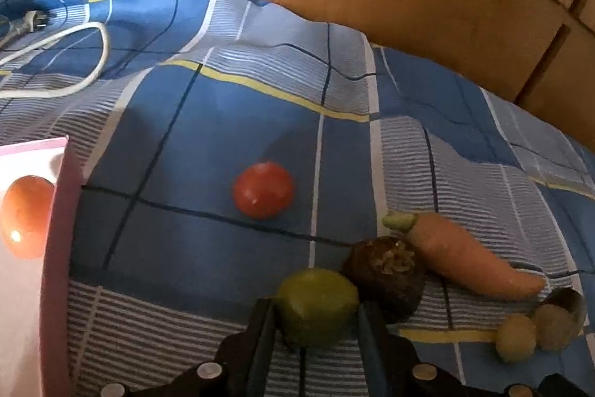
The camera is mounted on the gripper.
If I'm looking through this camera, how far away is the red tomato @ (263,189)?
about 15.3 cm
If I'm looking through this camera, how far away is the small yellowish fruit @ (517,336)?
about 13.8 cm
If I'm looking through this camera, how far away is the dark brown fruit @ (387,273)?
about 13.9 cm
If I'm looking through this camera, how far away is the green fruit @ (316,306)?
about 11.1 cm
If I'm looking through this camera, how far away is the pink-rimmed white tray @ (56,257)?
about 10.1 cm
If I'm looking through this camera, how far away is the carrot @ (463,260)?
about 15.6 cm
